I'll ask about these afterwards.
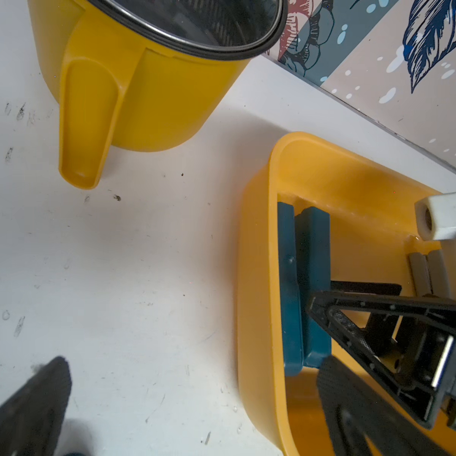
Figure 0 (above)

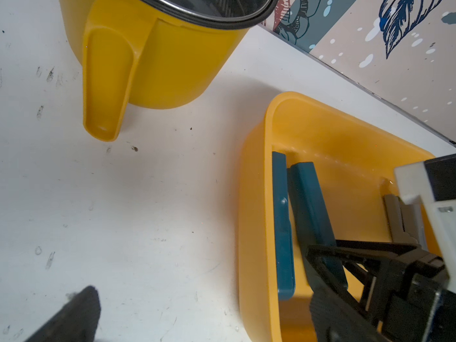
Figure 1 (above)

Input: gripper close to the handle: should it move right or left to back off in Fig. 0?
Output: Right.
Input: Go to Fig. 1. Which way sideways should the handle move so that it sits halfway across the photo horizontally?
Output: Right.
